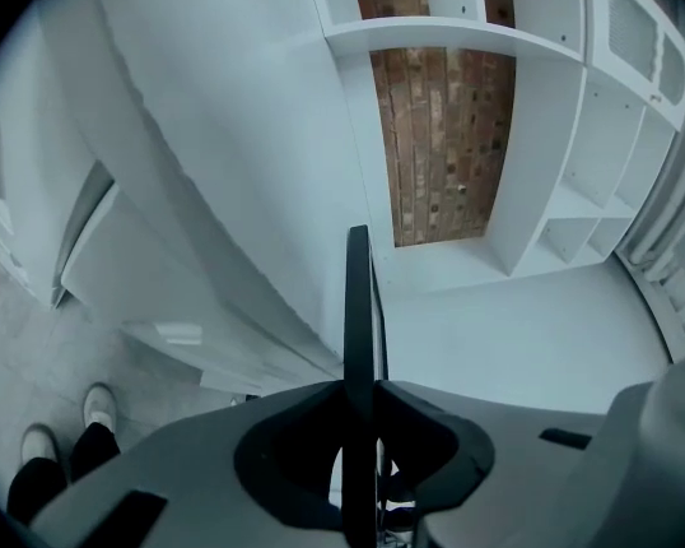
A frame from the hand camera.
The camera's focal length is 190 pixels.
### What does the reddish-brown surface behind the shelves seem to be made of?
Brick

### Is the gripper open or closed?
The gripper looks closed, with its fingers together.

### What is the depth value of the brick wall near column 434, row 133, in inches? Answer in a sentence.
That's 20.2 inches.

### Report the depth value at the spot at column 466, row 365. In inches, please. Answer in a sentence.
It's about 23.9 inches away.

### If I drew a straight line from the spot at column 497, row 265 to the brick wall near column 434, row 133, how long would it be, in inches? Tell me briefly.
Close to 21.3 inches.

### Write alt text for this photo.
A wrist-camera view of a gripper in front of white shelving, with someone's shoes visible at the lower left.

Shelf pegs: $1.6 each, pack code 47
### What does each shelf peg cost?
$1.6

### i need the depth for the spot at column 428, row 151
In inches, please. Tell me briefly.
Depth: 22.2 inches.

